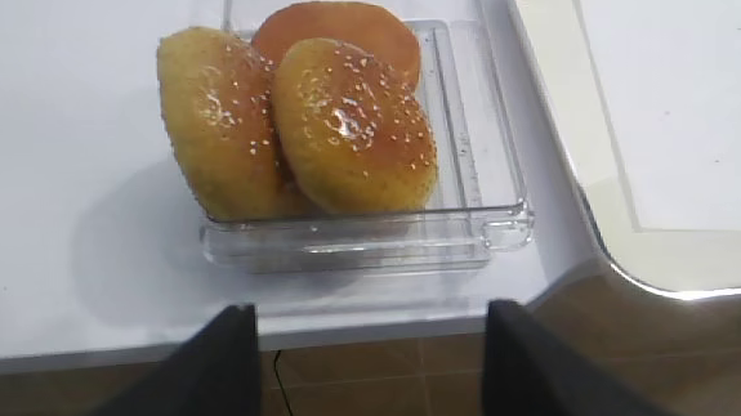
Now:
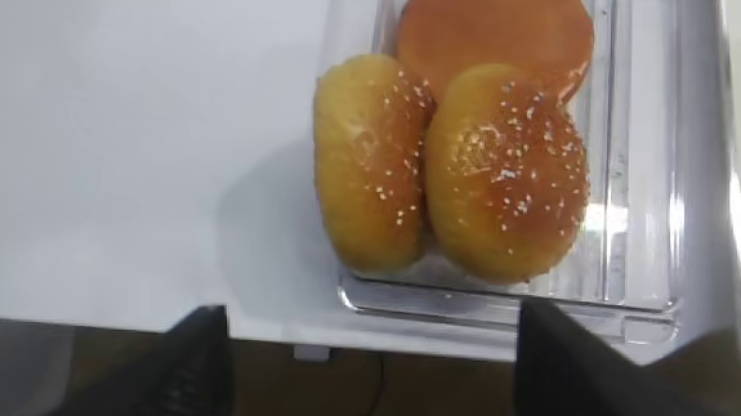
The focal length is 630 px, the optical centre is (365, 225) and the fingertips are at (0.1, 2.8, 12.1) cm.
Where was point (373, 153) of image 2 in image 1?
[216, 83]
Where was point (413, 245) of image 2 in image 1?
[272, 188]
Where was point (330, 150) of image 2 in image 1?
[174, 82]
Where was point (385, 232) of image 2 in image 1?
[240, 160]
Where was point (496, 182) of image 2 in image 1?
[340, 109]
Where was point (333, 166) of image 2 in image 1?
[177, 96]
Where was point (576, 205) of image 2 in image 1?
[423, 147]
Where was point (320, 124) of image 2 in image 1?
[162, 64]
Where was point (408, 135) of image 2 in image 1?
[254, 80]
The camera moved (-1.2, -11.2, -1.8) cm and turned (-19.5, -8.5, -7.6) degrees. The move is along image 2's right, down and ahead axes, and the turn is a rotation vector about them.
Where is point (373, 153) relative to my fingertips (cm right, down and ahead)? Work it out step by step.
Same point in image 1: (216, 83)
Lens distortion: small
Without the rotation = (216, 83) rotated by (19.5, 8.5, 7.6) degrees = (335, -180)
Parallax in y = -180 - 153 = -333 px
Pixels from centre = -180 - 225 = -405 px
Depth = (focal length * move down - pixels from centre * move ahead) / parallax = (630 * (-11.2) - (-405) * (-1.8)) / (-333) = (-7056 - 729) / (-333) = -7785 / (-333) = 23.4 cm
Right of the camera = (x - centre x) * depth / focal length = (373 - 365) * 23.4 / 630 = 0.3 cm
Down from the camera = (y - centre y) * depth / focal length = (153 - 225) * 23.4 / 630 = -2.7 cm
From the fingertips = (right, down, depth) - fingertips = (0.3, -2.7, 23.4) - (0.1, 2.8, 12.1) = (0.2, -5.5, 11.3) cm
If I closed now, would that point be between the fingertips? no
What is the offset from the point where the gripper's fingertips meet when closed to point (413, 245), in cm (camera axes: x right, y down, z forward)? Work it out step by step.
Same point in image 1: (272, 188)
Lens distortion: small
Without the rotation = (272, 188) rotated by (19.5, 8.5, 7.6) degrees = (384, -46)
Parallax in y = -46 - 245 = -291 px
Pixels from centre = -46 - 225 = -271 px
Depth = (focal length * move down - pixels from centre * move ahead) / parallax = (630 * (-11.2) - (-271) * (-1.8)) / (-291) = (-7056 - 487.8) / (-291) = -7543.8 / (-291) = 25.9 cm
Right of the camera = (x - centre x) * depth / focal length = (413 - 365) * 25.9 / 630 = 2.0 cm
Down from the camera = (y - centre y) * depth / focal length = (245 - 225) * 25.9 / 630 = 0.8 cm
From the fingertips = (right, down, depth) - fingertips = (2.0, 0.8, 25.9) - (0.1, 2.8, 12.1) = (1.9, -2.0, 13.8) cm
If I closed now, would that point be between the fingertips? no
